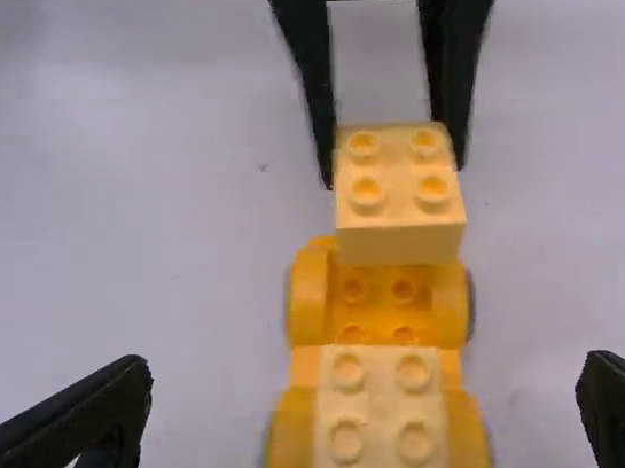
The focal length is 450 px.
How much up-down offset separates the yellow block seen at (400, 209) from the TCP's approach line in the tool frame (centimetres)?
To line the gripper up with the yellow block seen at (400, 209) in its own frame, it must move 2.5cm up.
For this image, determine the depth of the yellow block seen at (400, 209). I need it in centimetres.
Relative to the camera, the yellow block seen at (400, 209) sits at a depth of 11.1cm.
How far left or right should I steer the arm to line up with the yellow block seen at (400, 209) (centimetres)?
Measured sideways from the fingers, the position of the yellow block seen at (400, 209) is 0.8cm right.
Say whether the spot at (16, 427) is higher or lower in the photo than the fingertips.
In the photo, the spot at (16, 427) appears lower than the fingertips.
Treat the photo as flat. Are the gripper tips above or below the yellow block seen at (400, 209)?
In the photo, the gripper tips are below the yellow block seen at (400, 209).
